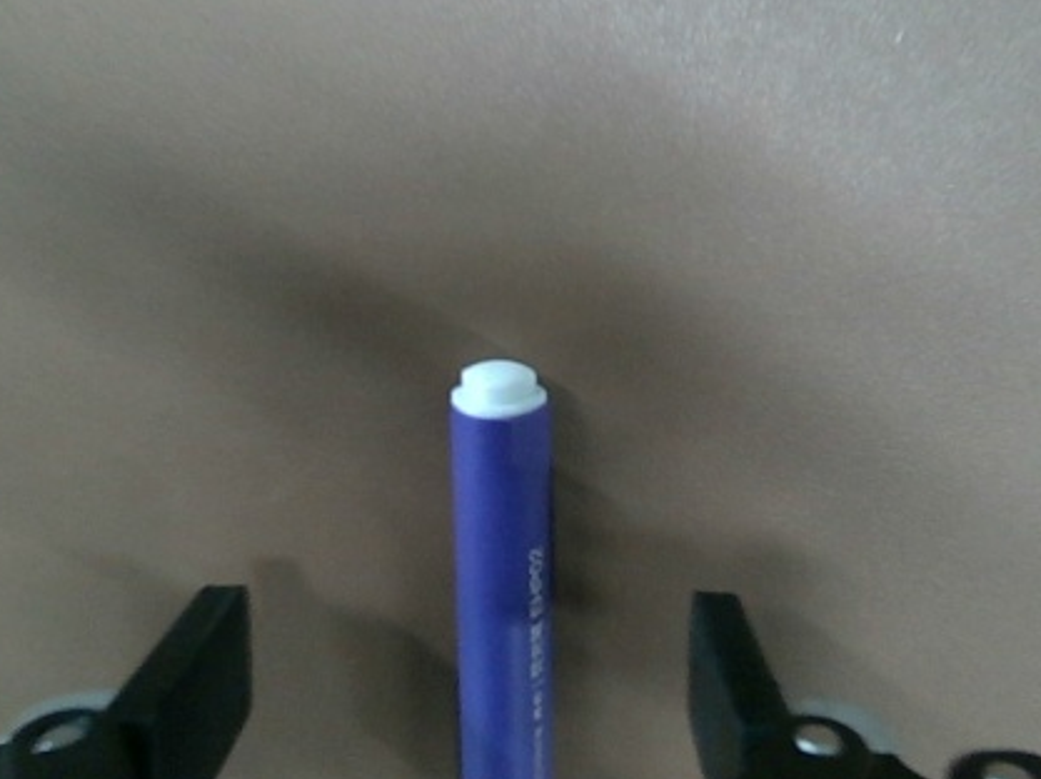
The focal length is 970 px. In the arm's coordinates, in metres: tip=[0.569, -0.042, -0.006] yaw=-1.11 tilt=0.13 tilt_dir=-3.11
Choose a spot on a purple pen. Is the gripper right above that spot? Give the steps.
Purple pen: at (500, 615)
Spot straight below the gripper: (468, 631)
Gap right in the picture ≈ 0.006 m
Gap up in the picture ≈ 0.010 m
Picture right, in the arm's axes = (cos(yaw), sin(yaw)) = (cos(-1.11), sin(-1.11)) = (0.445, -0.896)
Picture up, in the arm's axes = (-sin(yaw), cos(yaw)) = (0.896, 0.445)
Move = gap right × picture right + gap up × picture up = 0.006 × (0.445, -0.896) + 0.010 × (0.896, 0.445) = (0.012, -0.001) m
New position = tip + move = (0.569, -0.042) + (0.012, -0.001) = (0.581, -0.043) m
Distance to move = √(0.012² + (-0.001)²) = 0.012 m
Lined up (within 0.02 m)? 0.012 < 0.02, so yes
